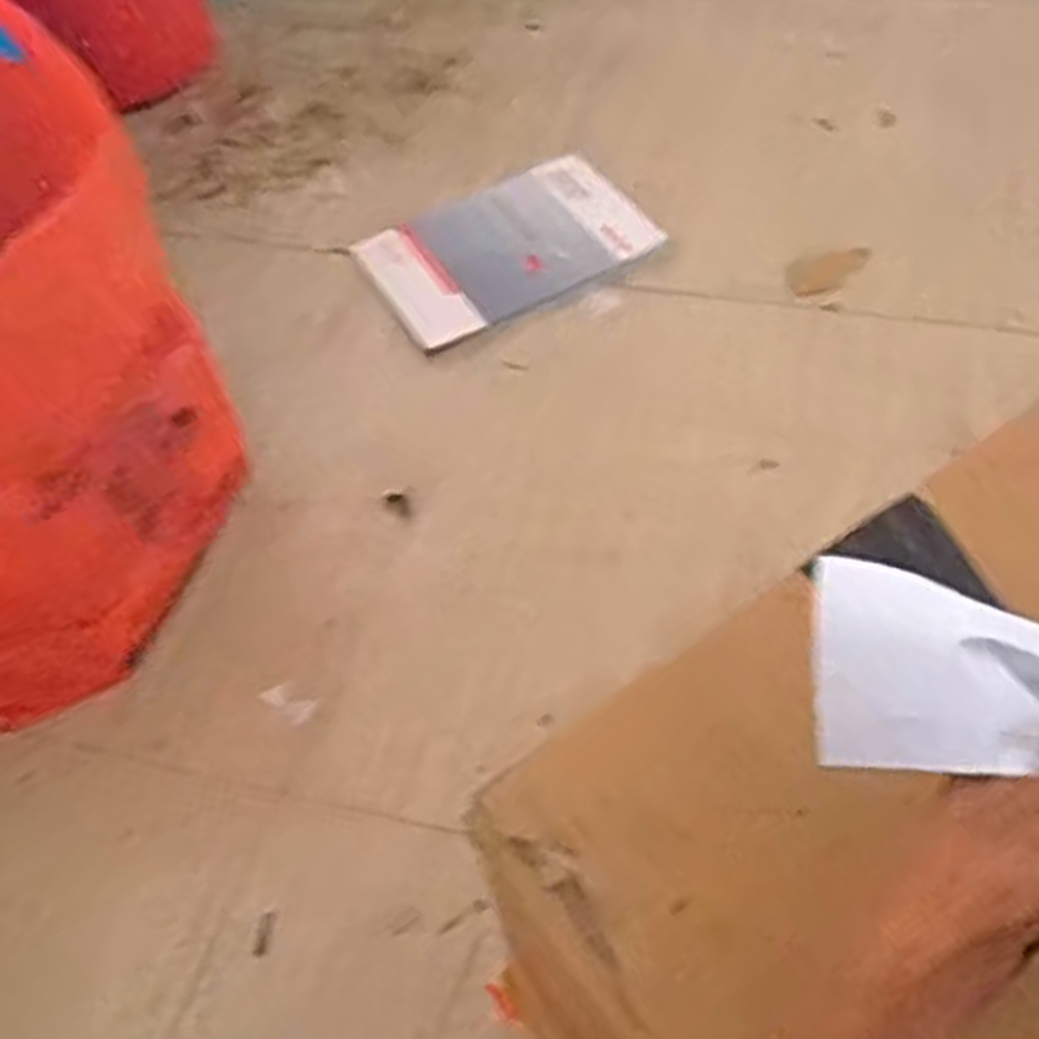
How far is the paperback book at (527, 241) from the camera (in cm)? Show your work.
Endpoints: (383, 300), (625, 194)
True size ≈ 27.1 cm
Apparent size = √((625 - 383)² + (300 - 194)²) = 264 px
Focal length ≈ 1150 px
Distance = focal length · true size / apparent size = 1150 · 27.1 / 264 = 118.0 cm
